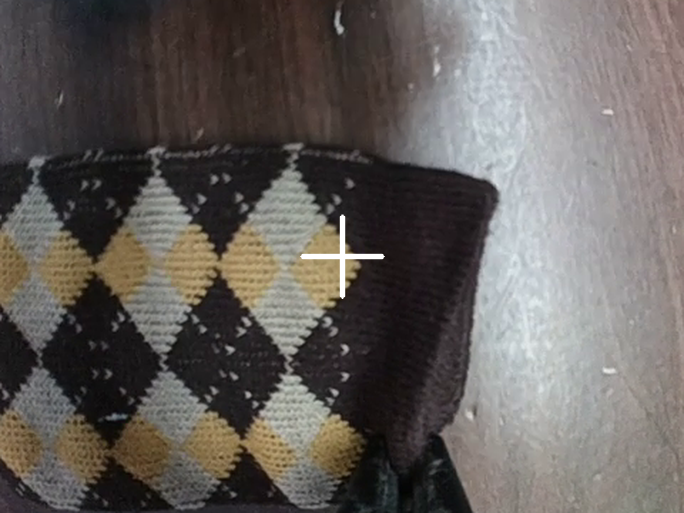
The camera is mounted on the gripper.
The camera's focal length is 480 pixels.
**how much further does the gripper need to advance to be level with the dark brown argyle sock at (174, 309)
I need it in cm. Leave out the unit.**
0.7

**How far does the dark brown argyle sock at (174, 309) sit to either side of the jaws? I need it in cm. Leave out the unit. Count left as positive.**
4.6

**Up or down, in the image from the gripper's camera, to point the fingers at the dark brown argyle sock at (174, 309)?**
up

